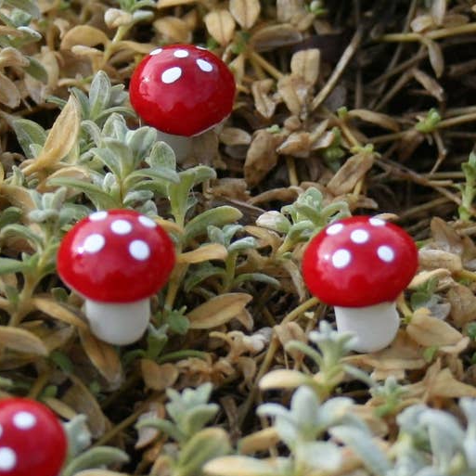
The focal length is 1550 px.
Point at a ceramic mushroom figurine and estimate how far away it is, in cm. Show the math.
Pixel: (362, 276)
Endpoints: (352, 216), (374, 351)
Span in the image = sqrt((374 - 352)**2 + (351 - 216)**2) = 137 px
True span ~ 2.3 cm
Depth = focal length * true span / span in the image = 1550 * 2.3 / 137 = 26.0 cm
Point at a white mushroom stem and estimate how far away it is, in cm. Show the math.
Pixel: (118, 320)
Endpoints: (88, 319), (148, 321)
Span in the image = sqrt((148 - 88)**2 + (321 - 319)**2) = 60 px
True span ~ 1.0 cm
Depth = focal length * true span / span in the image = 1550 * 1.0 / 60 = 25.8 cm
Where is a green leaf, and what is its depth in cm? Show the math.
Pixel: (95, 460)
Endpoints: (63, 469), (124, 452)
Span in the image = sqrt((124 - 63)**2 + (469 - 452)**2) = 63 px
True span ~ 1.0 cm
Depth = focal length * true span / span in the image = 1550 * 1.0 / 63 = 24.6 cm
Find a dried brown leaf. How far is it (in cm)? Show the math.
Pixel: (58, 138)
Endpoints: (30, 173), (79, 104)
Span in the image = sqrt((79 - 30)**2 + (173 - 104)**2) = 85 px
True span ~ 1.6 cm
Depth = focal length * true span / span in the image = 1550 * 1.6 / 85 = 29.2 cm
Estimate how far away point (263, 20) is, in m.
0.355
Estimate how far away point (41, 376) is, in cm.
26.8
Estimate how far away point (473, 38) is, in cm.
35.4
